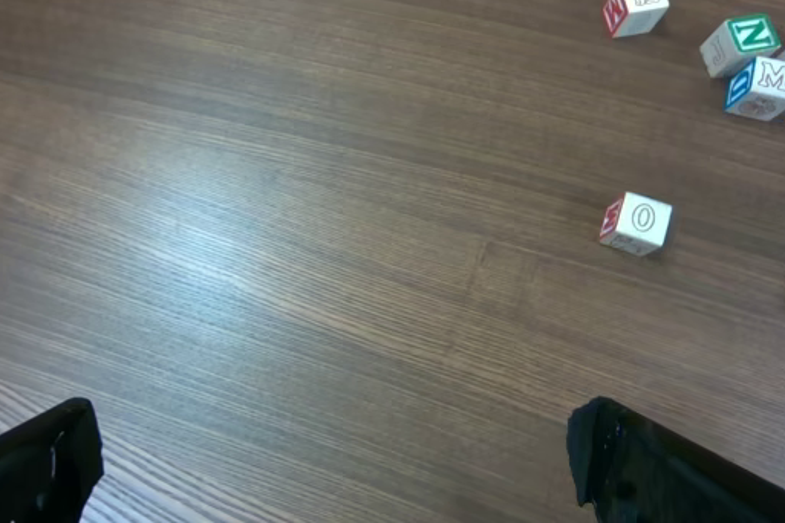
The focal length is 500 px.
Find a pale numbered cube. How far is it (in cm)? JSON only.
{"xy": [765, 84], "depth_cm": 34.2}
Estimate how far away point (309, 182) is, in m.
0.384
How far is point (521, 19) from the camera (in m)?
0.409
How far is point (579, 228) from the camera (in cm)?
35.6
